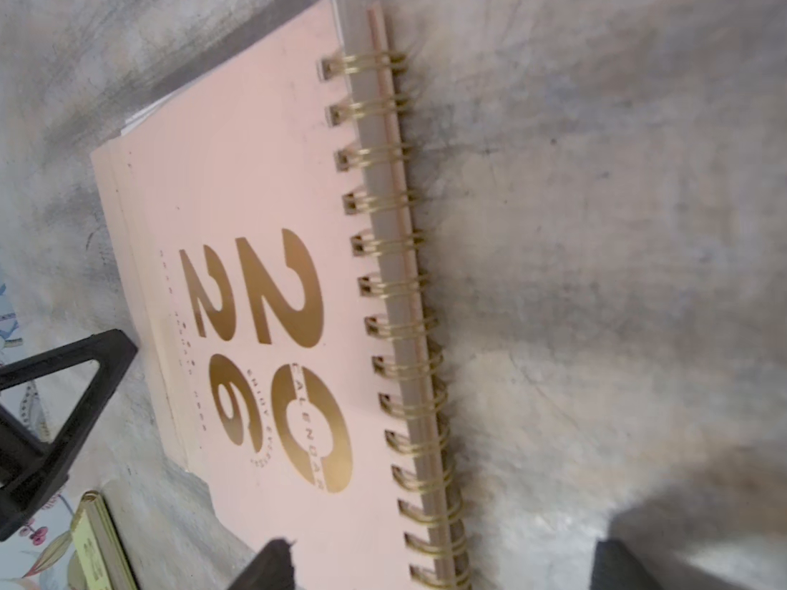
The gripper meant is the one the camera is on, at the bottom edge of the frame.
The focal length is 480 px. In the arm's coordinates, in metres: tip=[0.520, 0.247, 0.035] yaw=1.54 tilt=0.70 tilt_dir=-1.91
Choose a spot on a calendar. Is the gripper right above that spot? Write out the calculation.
Calendar: pixel (260, 335)
Spot straight below the gripper: (511, 514)
Offset right in the image ≈ -0.080 m
Offset up in the image ≈ 0.027 m
Image right, in the arm's axes = (cos(yaw), sin(yaw)) = (cos(1.54), sin(1.54)) = (0.031, 1.000)
Image up, in the arm's axes = (-sin(yaw), cos(yaw)) = (-1.000, 0.031)
Move = offset right × image right + offset up × image up = -0.080 × (0.031, 1.000) + 0.027 × (-1.000, 0.031) = (-0.029, -0.079) m
Target = tip + move = (0.520, 0.247) + (-0.029, -0.079) = (0.491, 0.168) m
Length of the move = √((-0.029)² + (-0.079)²) = 0.084 m
Lined up (within 0.02 m)? 0.084 ≥ 0.02, so no
